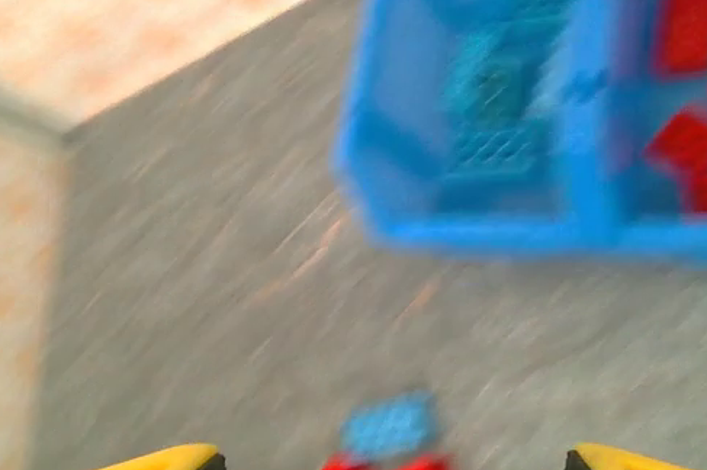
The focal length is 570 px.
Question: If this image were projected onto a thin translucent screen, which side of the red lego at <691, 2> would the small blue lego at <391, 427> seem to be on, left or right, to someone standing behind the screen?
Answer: Right.

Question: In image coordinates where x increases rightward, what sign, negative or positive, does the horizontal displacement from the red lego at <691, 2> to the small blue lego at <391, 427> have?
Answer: Negative.

